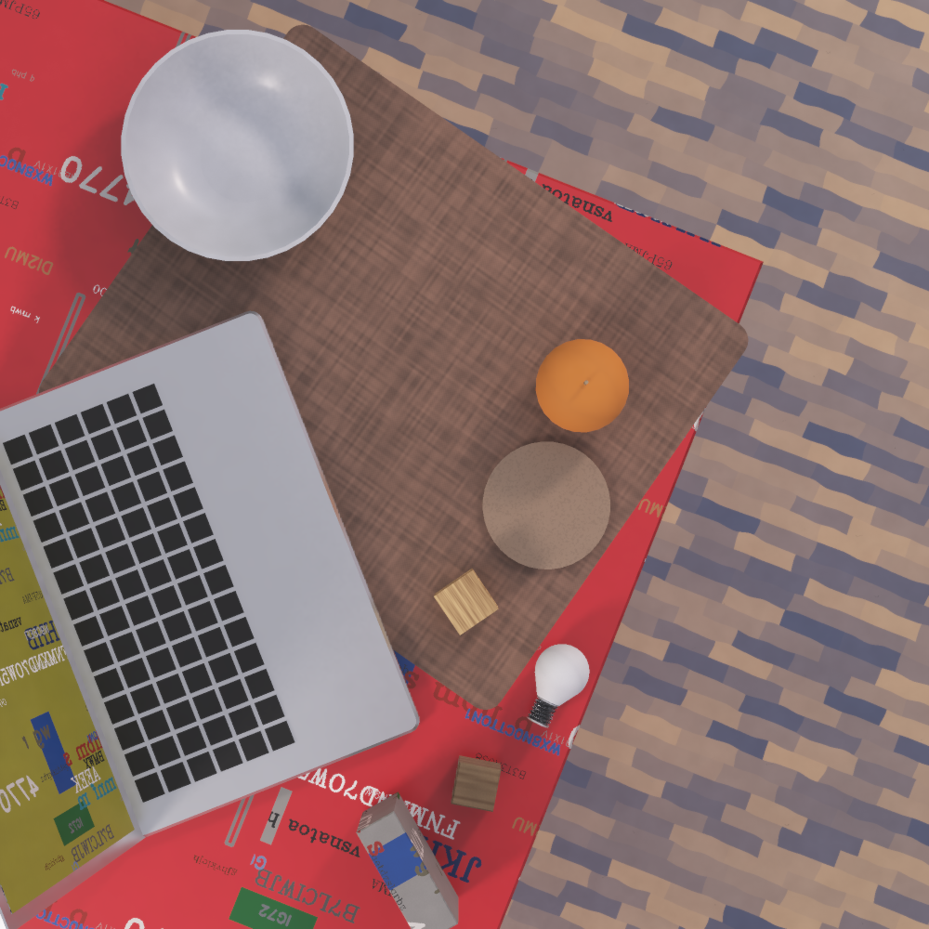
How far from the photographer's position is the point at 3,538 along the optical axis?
1.10 meters

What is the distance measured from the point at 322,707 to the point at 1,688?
217mm

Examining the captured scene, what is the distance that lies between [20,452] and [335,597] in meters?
0.24

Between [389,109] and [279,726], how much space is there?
1.416ft

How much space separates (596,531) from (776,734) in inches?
37.27

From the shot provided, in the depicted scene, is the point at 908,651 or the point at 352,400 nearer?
the point at 352,400

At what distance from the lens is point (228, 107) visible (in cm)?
114.6

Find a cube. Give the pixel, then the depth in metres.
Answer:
(476, 783), 1.115 metres

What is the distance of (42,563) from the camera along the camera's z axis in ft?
3.72

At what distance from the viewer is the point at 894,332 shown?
2.01 meters

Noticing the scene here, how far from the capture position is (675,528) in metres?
2.00

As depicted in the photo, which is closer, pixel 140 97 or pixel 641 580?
pixel 140 97

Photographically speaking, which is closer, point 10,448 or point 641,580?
point 10,448

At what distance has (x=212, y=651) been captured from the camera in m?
1.13

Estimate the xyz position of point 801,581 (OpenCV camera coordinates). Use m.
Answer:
(0.406, 0.141, 2.004)

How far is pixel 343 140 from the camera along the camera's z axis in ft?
3.67

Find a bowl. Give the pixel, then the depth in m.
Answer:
[237,145], 1.146 m

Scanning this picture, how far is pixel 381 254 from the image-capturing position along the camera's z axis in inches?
45.24

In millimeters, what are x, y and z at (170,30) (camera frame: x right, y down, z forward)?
(-204, -301, 1152)
